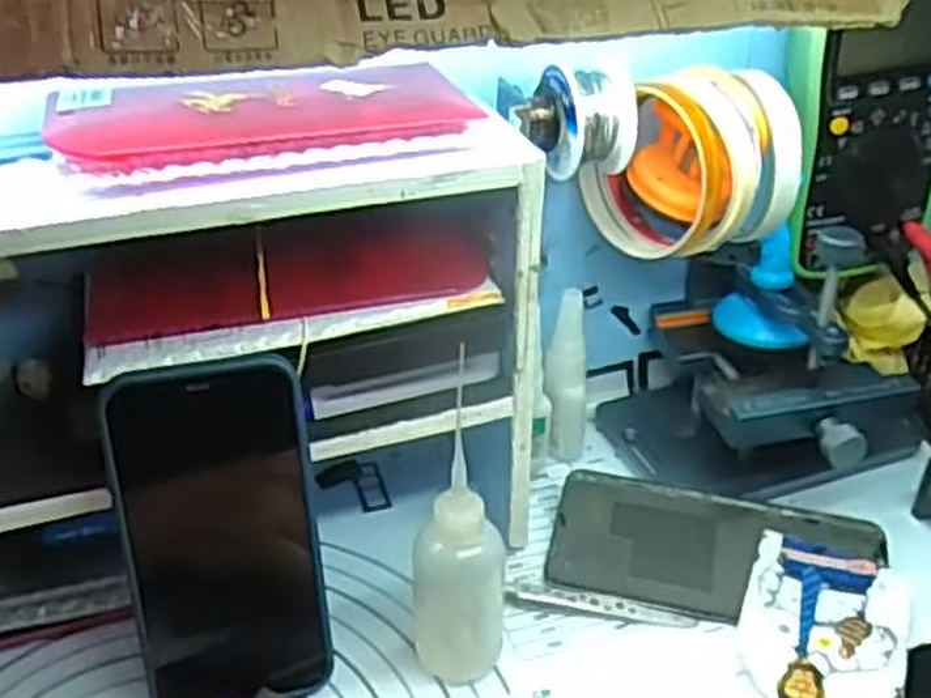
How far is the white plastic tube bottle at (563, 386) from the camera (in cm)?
53.0
